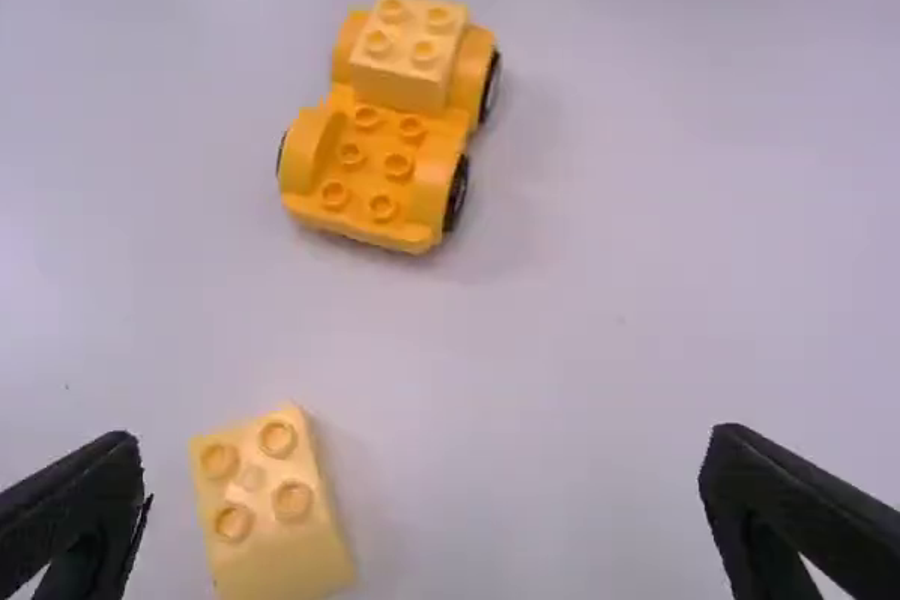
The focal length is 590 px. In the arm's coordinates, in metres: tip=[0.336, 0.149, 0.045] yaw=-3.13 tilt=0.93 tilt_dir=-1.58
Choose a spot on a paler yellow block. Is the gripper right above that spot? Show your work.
Paler yellow block: at (263, 503)
Going straight down, the gripper lands at: (422, 502)
Error right in the image ~ -0.042 m
Error up in the image ~ -0.002 m
Image right, in the arm's axes = (cos(yaw), sin(yaw)) = (cos(-3.13), sin(-3.13)) = (-1.000, -0.012)
Image up, in the arm's axes = (-sin(yaw), cos(yaw)) = (0.012, -1.000)
Move = error right * image right + error up * image up = -0.042 * (-1.000, -0.012) + (-0.002) * (0.012, -1.000) = (0.042, 0.003) m
Goal = tip + move = (0.336, 0.149) + (0.042, 0.003) = (0.378, 0.152) m
Length of the move = sqrt(0.042**2 + 0.003**2) = 0.042 m
Lined up (within 0.02 m)? 0.042 >= 0.02, so no
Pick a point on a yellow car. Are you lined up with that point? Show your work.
Yellow car: at (370, 164)
Going straight down, the gripper lands at: (422, 502)
Error right in the image ~ -0.017 m
Error up in the image ~ 0.101 m
Image right, in the arm's axes = (cos(yaw), sin(yaw)) = (cos(-3.13), sin(-3.13)) = (-1.000, -0.012)
Image up, in the arm's axes = (-sin(yaw), cos(yaw)) = (0.012, -1.000)
Move = error right * image right + error up * image up = -0.017 * (-1.000, -0.012) + 0.101 * (0.012, -1.000) = (0.018, -0.101) m
Goal = tip + move = (0.336, 0.149) + (0.018, -0.101) = (0.354, 0.048) m
Length of the move = sqrt(0.018**2 + (-0.101)**2) = 0.103 m
Lined up (within 0.02 m)? 0.103 >= 0.02, so no
